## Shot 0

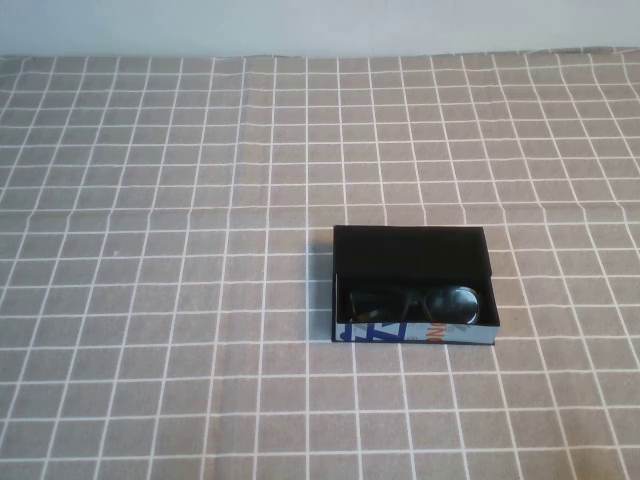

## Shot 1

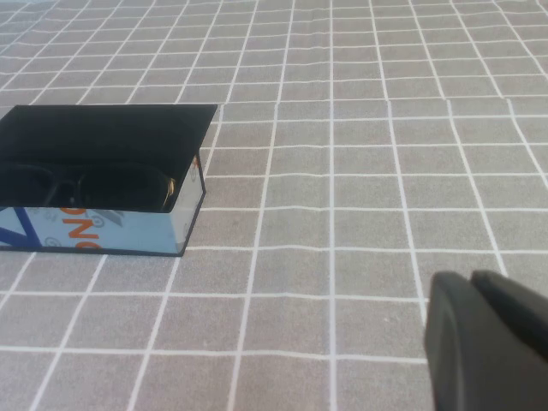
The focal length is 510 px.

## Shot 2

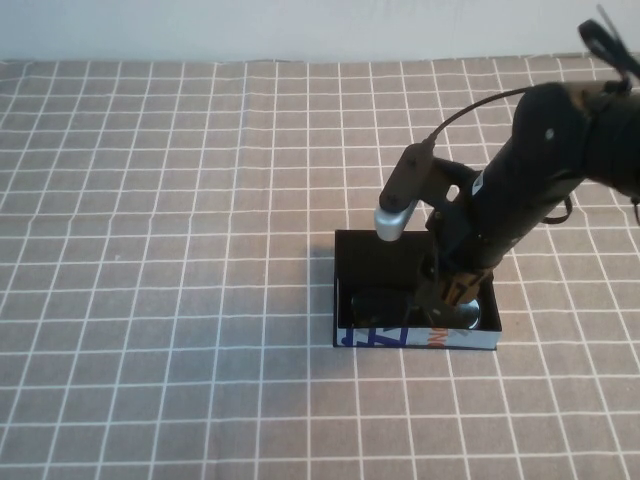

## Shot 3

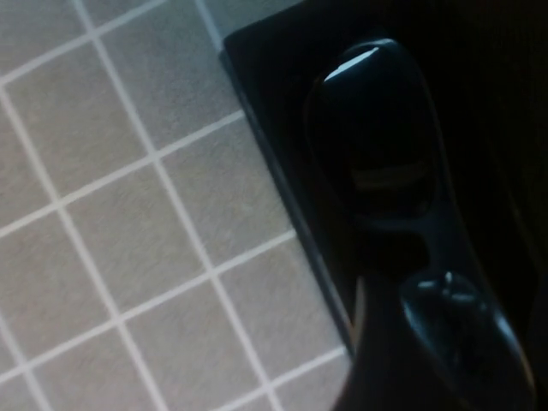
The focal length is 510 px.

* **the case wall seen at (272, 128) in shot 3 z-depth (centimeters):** 18.3
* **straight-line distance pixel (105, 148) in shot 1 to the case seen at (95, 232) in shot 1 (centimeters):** 7.1
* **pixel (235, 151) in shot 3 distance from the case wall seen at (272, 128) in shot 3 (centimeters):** 1.8
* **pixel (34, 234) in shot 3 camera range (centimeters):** 19.5
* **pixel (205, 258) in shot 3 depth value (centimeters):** 19.5
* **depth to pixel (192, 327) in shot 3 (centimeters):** 19.7
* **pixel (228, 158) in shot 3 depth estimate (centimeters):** 19.2
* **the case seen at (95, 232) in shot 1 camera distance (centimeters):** 32.5
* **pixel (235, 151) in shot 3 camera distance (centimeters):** 19.2
